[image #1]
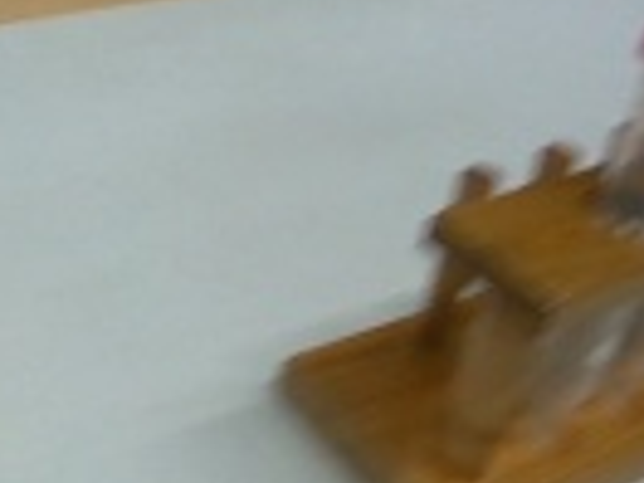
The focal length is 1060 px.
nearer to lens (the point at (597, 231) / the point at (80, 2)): The point at (597, 231)
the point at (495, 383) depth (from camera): 0.268 m
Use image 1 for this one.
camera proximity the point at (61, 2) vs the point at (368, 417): The point at (368, 417)
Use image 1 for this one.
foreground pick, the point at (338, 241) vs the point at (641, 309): The point at (641, 309)
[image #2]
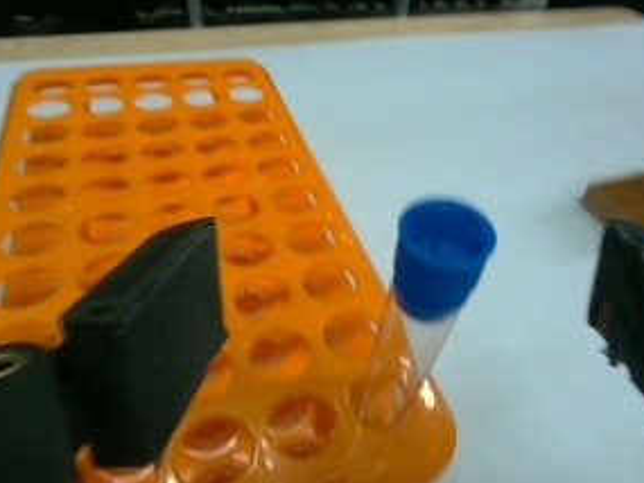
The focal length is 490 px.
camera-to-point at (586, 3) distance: 1.335 m
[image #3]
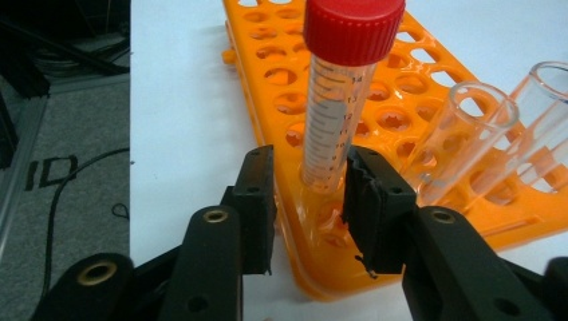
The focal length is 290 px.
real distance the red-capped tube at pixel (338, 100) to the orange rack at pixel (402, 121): 0.090 m
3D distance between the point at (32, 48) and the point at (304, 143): 1.454 m
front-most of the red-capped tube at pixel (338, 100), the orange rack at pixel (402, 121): The red-capped tube
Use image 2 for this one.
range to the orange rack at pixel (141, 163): 0.209 m
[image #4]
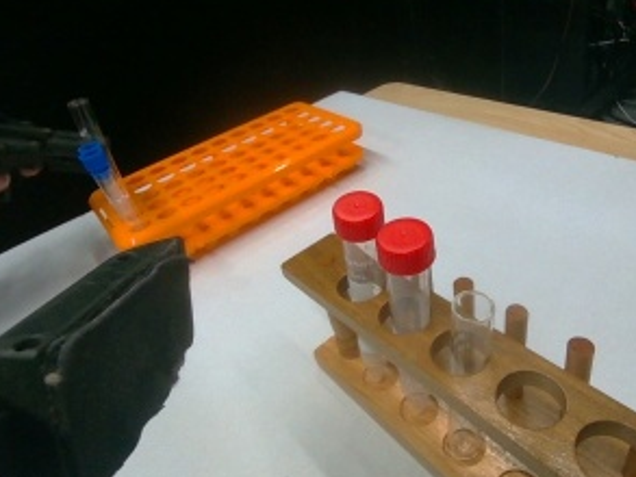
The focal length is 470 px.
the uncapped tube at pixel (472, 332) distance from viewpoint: 0.159 m
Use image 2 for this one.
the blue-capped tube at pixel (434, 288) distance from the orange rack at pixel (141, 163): 0.163 m
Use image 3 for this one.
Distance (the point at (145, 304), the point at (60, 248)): 0.950 m
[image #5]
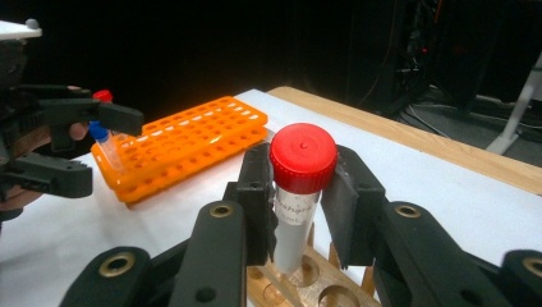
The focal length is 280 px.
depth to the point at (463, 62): 1.530 m
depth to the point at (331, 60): 1.533 m
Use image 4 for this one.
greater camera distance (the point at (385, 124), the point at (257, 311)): The point at (385, 124)
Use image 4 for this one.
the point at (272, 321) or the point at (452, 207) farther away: The point at (452, 207)
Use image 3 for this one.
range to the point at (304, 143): 0.088 m
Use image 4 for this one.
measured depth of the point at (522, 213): 0.363 m
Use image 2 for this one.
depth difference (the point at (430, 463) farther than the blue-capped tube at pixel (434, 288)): 0.045 m
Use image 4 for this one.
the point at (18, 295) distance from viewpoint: 0.444 m
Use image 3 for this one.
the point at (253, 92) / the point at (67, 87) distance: 1.357 m
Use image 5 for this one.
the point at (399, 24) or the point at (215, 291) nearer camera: The point at (215, 291)
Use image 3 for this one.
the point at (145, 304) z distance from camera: 0.063 m
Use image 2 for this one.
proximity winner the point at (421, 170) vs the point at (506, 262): The point at (506, 262)
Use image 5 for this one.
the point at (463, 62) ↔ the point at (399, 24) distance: 0.486 m
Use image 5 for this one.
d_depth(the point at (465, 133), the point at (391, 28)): 0.212 m
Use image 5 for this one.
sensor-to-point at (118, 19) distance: 0.864 m
